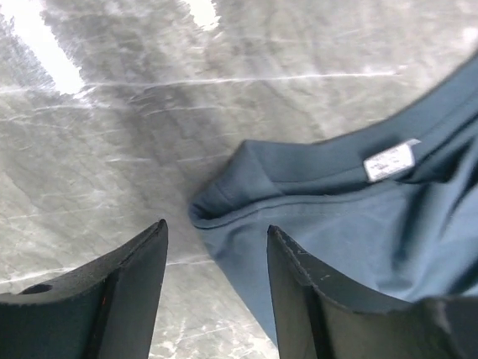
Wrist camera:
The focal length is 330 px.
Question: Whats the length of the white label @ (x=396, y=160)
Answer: About 1.1 in

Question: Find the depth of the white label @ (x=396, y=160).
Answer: About 7.3 in

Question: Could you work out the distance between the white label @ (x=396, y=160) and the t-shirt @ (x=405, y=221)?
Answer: About 1.9 in

